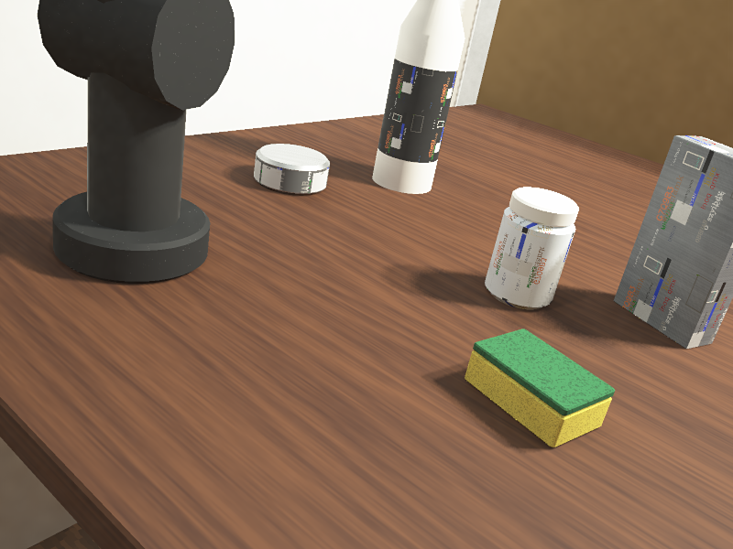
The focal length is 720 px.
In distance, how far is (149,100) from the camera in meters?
0.53

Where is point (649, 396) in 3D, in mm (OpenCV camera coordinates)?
(216, 94, 549)

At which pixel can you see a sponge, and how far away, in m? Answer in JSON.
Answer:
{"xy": [539, 386], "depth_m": 0.473}

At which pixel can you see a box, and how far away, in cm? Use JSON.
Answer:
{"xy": [685, 245], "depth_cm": 62.3}

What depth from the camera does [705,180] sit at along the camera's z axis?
0.60 meters

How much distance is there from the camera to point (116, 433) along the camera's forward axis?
41.2 centimetres

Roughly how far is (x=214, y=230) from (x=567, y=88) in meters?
0.88

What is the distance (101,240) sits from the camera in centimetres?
54.9

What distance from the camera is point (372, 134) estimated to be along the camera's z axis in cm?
109.4

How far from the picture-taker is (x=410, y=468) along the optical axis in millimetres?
428

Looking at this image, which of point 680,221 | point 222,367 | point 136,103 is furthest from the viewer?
point 680,221

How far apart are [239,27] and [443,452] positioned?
760mm

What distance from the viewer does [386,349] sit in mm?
544

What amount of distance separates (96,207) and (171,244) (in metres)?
0.07

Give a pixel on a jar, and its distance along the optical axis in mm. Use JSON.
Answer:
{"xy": [531, 248], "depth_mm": 615}

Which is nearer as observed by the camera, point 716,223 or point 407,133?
point 716,223

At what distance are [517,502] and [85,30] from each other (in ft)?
1.39

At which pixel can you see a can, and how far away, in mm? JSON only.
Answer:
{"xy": [291, 169], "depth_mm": 786}

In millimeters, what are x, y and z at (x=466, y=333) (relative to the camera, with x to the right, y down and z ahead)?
(82, 48, 589)

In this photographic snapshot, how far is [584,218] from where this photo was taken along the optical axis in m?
0.91

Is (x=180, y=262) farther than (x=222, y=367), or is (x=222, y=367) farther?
(x=180, y=262)
